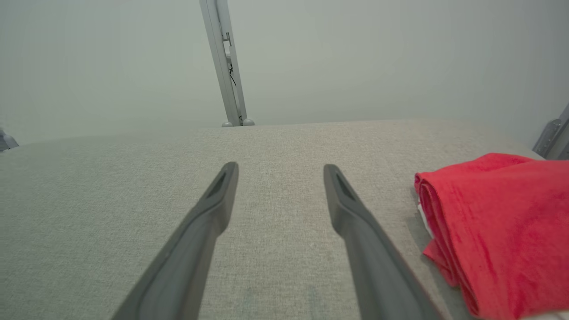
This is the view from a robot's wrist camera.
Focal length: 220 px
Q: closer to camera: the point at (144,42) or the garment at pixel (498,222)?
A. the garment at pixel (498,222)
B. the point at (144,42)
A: A. the garment at pixel (498,222)
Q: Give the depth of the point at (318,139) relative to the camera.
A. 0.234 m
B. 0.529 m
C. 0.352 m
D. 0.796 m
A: C. 0.352 m
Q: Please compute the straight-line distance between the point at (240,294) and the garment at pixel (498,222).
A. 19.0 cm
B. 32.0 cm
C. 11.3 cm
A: A. 19.0 cm
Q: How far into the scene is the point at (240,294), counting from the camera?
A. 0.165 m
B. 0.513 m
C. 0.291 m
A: A. 0.165 m
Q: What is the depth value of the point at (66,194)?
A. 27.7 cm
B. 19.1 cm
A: A. 27.7 cm
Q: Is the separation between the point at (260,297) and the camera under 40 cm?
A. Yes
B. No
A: A. Yes
